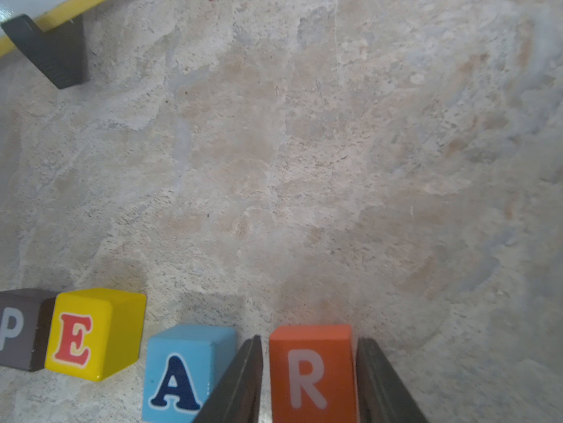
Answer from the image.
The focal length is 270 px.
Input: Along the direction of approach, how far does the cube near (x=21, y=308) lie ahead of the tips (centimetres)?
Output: 2.9 centimetres
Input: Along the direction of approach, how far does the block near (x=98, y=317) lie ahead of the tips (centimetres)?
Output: 1.8 centimetres
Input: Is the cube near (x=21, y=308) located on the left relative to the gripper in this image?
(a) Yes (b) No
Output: (a) Yes
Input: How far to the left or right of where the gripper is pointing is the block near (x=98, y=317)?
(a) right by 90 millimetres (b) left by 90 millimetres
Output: (b) left by 90 millimetres
